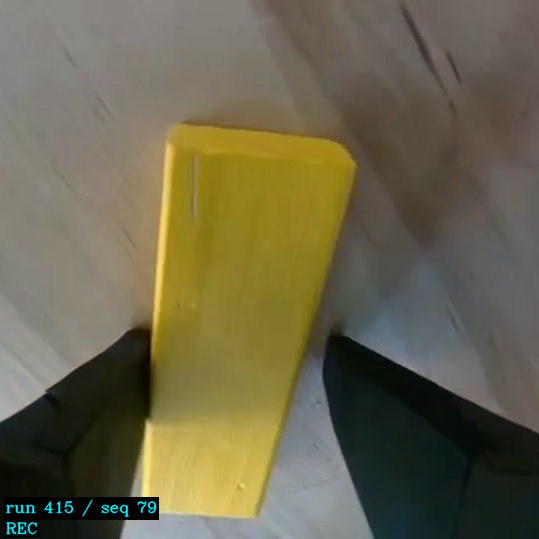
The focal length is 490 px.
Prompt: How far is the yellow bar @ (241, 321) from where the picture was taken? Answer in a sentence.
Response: In this image, the depth of the yellow bar @ (241, 321) is roughly 86 mm.

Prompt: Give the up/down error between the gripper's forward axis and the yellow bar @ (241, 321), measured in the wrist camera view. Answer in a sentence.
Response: In the eye-in-hand camera, the up/down gap between the gripper's aim and the yellow bar @ (241, 321) is 18 mm up.

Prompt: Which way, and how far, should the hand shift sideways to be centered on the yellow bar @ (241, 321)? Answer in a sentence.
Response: The lateral move that lines the hand up with the yellow bar @ (241, 321) is 3 mm to the left.

